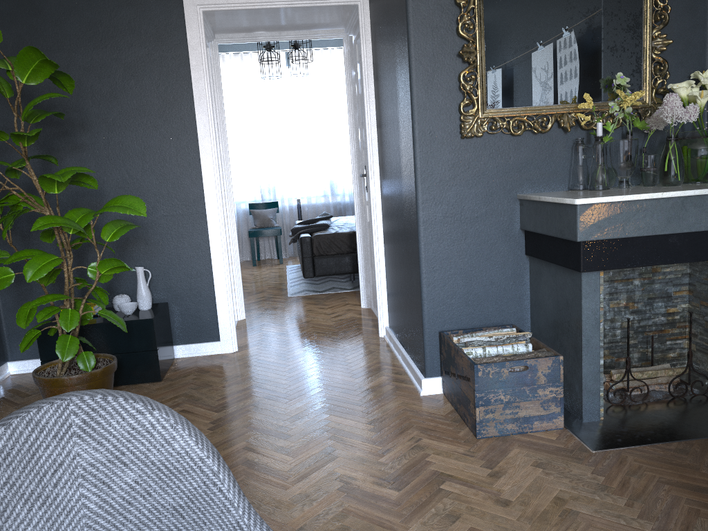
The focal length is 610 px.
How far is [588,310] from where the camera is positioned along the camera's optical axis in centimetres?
256

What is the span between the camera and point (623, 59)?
2952mm

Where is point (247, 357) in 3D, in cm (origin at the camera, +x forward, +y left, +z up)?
(397, 69, -53)

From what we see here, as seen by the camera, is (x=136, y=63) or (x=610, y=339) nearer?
(x=610, y=339)

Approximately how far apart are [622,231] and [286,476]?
1.65 meters

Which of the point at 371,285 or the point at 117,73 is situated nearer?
the point at 117,73

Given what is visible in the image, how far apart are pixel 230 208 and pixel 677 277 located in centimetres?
321

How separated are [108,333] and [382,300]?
173cm

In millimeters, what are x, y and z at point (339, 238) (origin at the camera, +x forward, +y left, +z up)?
(5952, 144, 360)

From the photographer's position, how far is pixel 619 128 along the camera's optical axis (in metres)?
3.02

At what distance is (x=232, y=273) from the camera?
4897mm

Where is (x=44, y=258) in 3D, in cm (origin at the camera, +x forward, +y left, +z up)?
(272, 137, 8)

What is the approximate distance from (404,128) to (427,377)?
127cm

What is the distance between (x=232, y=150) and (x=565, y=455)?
683cm

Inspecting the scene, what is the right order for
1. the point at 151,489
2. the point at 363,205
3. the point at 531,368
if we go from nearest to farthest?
the point at 151,489 < the point at 531,368 < the point at 363,205

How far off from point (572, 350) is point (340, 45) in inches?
270

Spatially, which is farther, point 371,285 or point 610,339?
point 371,285

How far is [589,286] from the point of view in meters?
2.55

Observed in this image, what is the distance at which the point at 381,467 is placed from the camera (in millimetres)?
2379

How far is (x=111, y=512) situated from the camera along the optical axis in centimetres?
100

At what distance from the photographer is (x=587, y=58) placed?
2.93m

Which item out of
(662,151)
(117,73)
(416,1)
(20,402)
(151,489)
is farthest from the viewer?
(117,73)

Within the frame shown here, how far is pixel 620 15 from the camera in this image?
2915 mm
